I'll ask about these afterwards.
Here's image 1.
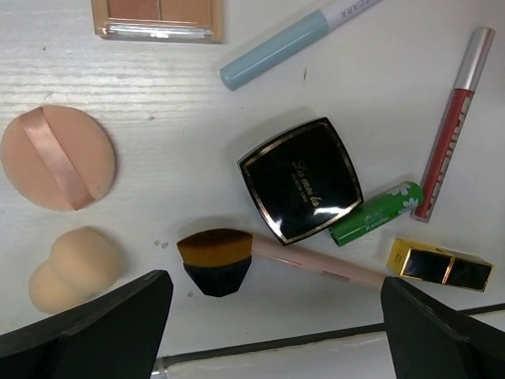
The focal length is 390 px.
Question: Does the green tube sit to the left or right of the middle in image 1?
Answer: Right.

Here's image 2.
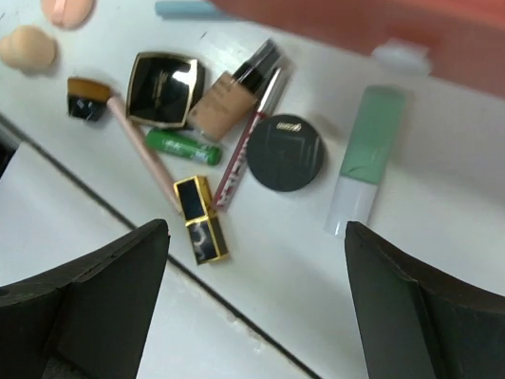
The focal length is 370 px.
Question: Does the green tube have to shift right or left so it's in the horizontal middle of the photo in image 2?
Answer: Right.

